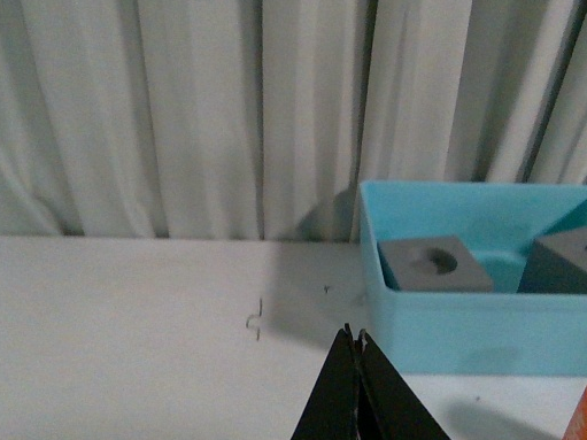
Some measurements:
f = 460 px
does the camera sit more than 500 millimeters from the spot at (488,427)
Format: JSON
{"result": false}
If you stretched a string from the spot at (67,215) straight to the spot at (185,185), how long would it be in mm? Format: JSON
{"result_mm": 184}
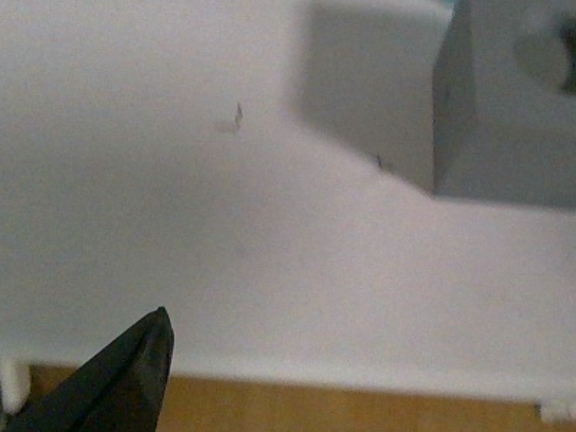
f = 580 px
does the camera sit more than 400 millimeters from the round-recess cube seen at (547,94)
Format: JSON
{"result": false}
If you stretched a string from the spot at (88,182) straight to the round-recess cube seen at (547,94), how long would it be in mm? Format: JSON
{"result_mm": 240}
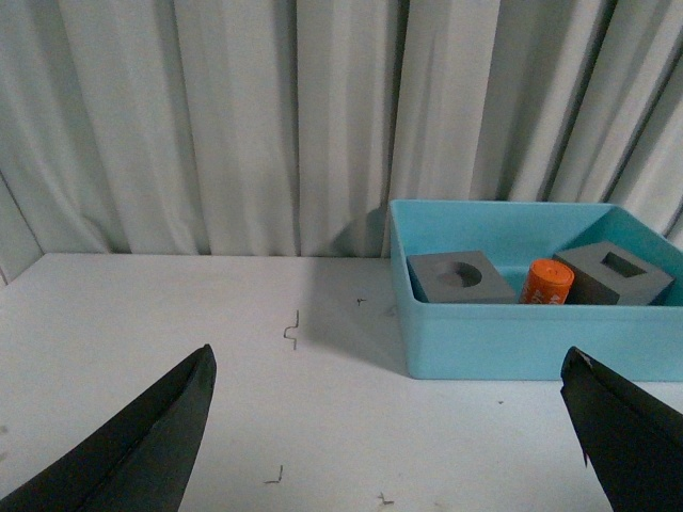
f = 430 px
does the camera sit more than 1200 millimeters from the spot at (520,250)
Format: JSON
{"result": false}
If you stretched a string from the spot at (520,250) straight to the spot at (465,128), how long would it be in mm? Format: JSON
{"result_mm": 202}
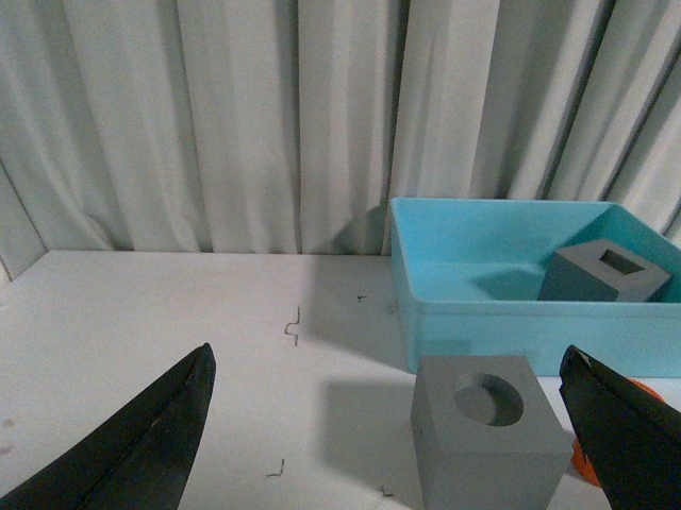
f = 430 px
does the camera sit more than 1200 millimeters from the spot at (548,65)
Format: JSON
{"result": false}
If you stretched a string from the spot at (548,65) straight to the spot at (45,123), how long would it be in mm? Format: JSON
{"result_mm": 622}
